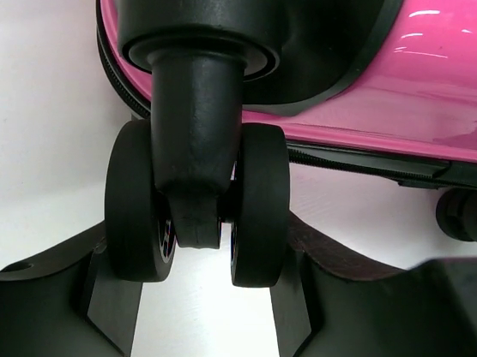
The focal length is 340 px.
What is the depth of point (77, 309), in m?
0.073
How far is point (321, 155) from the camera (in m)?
0.187
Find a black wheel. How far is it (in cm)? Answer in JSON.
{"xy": [139, 225], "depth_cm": 9.0}
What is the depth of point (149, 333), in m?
0.281
